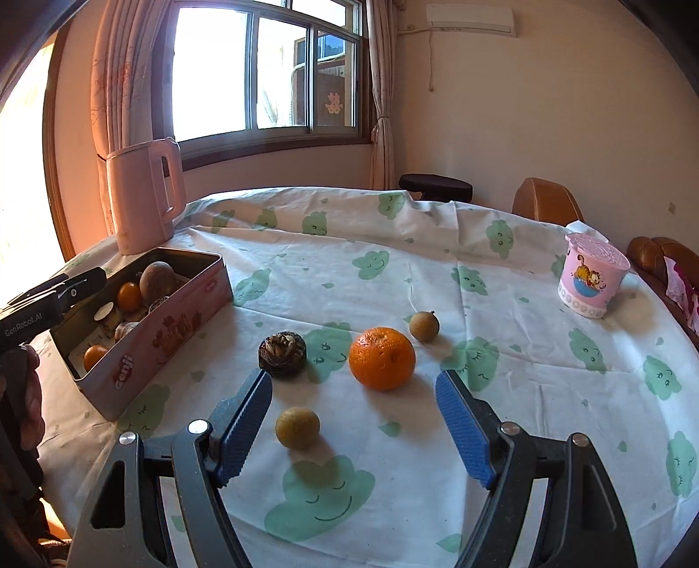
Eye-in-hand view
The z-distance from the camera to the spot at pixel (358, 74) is 166 cm.
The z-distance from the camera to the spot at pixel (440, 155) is 210 cm.
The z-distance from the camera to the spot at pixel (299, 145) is 150 cm.
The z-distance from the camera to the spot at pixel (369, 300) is 27 cm.
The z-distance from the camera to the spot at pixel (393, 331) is 18 cm.
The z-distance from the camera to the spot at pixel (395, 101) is 199 cm.
